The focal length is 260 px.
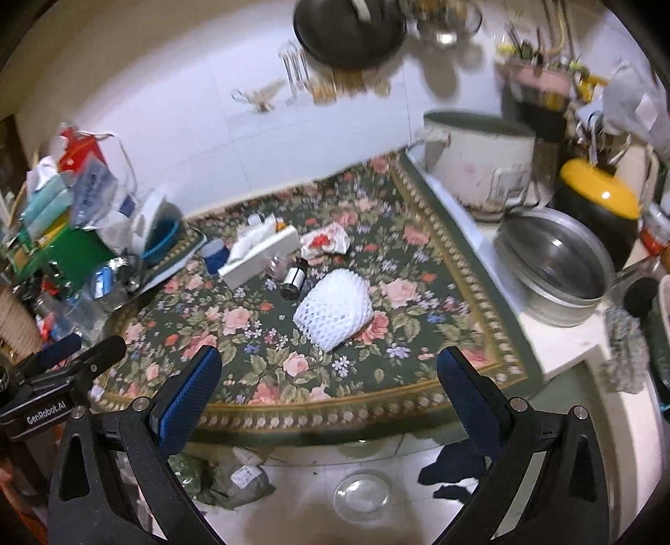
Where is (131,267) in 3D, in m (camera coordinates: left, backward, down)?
(0.464, -0.478, -0.022)

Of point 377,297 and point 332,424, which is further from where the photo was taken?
point 377,297

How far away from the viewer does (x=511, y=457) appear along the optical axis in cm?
4.4

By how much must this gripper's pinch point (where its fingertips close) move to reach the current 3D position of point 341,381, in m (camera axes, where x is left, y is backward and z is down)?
(-0.015, -0.149, 0.085)

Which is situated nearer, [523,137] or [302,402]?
[302,402]

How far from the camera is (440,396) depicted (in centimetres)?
23.8

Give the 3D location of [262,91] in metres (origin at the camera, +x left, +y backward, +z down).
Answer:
(0.141, -0.441, -0.406)

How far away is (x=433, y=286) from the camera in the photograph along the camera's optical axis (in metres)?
0.35

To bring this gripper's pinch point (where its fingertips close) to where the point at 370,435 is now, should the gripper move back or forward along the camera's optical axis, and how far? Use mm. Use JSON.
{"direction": "forward", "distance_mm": 99}

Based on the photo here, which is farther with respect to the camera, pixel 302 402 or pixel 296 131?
pixel 296 131

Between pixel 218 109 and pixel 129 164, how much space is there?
304mm

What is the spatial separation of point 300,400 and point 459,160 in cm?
43.7

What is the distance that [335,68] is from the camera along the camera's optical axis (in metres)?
0.42

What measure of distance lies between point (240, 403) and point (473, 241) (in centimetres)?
43.3

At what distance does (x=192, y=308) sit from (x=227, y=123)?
0.41 m

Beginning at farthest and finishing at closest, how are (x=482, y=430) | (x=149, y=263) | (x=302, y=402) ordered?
(x=149, y=263), (x=302, y=402), (x=482, y=430)

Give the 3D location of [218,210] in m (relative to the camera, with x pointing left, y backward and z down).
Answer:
(0.288, -0.619, -0.174)

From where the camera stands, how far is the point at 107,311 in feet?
1.24

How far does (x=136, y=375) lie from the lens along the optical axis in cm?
32.6

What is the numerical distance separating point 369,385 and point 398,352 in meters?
0.05

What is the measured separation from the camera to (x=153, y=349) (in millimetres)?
362

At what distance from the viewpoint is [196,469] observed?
63.6 centimetres

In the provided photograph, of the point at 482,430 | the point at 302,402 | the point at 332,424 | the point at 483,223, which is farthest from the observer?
the point at 483,223

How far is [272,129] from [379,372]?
53.3cm

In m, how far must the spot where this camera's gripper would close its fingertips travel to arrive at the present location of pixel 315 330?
0.17

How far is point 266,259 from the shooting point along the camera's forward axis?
43.5cm

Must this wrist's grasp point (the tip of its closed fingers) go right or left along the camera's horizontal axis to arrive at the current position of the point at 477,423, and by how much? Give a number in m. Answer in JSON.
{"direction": "right", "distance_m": 0.054}
